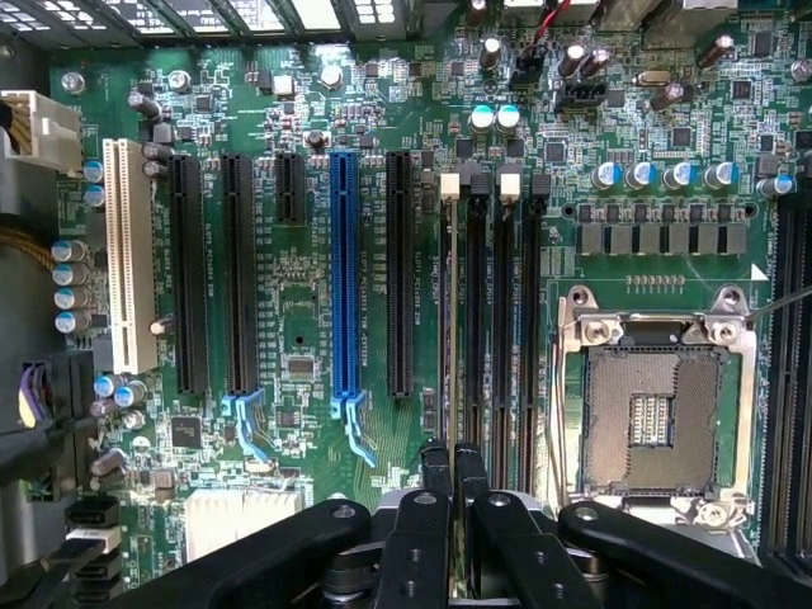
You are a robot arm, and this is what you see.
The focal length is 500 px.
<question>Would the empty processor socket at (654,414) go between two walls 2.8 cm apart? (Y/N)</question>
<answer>N</answer>
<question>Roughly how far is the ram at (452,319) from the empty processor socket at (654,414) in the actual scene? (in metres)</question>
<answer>0.086 m</answer>
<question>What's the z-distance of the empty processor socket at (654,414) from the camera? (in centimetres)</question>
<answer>18.9 cm</answer>
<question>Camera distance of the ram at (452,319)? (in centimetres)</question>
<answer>18.5 cm</answer>
